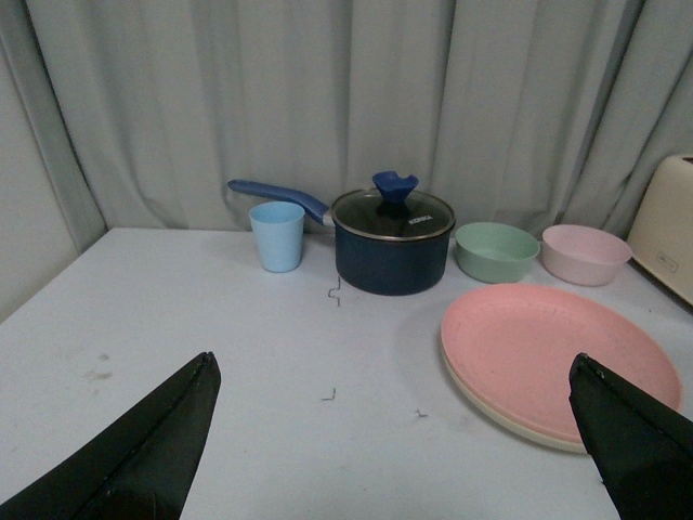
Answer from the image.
(1) How far is the pink plate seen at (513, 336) in front of your fingers, counting only the direction they point? Report lengths in mm.
Solution: 308 millimeters
(2) Would you say the pink plate is left or right of the gripper?
Solution: Right
